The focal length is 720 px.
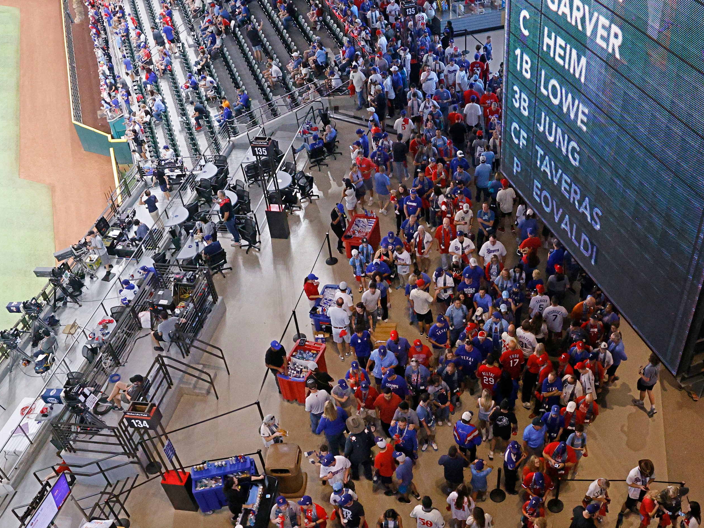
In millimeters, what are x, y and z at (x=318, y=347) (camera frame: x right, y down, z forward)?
(-628, 1549, 13348)

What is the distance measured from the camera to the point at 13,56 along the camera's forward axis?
45.4 meters

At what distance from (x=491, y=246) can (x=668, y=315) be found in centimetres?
505

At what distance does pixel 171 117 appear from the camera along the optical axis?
29.2 m

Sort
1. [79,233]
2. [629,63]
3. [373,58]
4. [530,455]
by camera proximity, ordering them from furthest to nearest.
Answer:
1. [79,233]
2. [373,58]
3. [530,455]
4. [629,63]

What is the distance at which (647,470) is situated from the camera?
9647 mm

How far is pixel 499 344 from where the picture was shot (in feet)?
39.6

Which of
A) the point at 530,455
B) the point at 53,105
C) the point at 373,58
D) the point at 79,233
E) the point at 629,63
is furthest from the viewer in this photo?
the point at 53,105

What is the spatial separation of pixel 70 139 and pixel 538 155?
101 ft

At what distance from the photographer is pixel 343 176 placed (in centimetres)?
1930

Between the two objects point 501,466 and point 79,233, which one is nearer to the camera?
point 501,466

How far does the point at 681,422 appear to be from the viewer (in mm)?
11601

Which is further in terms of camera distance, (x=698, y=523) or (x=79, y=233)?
(x=79, y=233)

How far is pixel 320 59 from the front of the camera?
24.7m

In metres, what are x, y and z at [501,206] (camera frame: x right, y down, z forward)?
(3.23, -1.25, 15.44)

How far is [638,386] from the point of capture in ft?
38.0

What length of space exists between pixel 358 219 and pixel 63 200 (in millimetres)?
20412

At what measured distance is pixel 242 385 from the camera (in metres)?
13.7

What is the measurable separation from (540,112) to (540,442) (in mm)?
4882

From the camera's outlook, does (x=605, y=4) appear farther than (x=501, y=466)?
No

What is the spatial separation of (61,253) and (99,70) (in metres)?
20.9

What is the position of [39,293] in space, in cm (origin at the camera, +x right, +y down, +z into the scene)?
(-1060, 101, 2452)

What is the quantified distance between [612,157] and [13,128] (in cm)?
3683
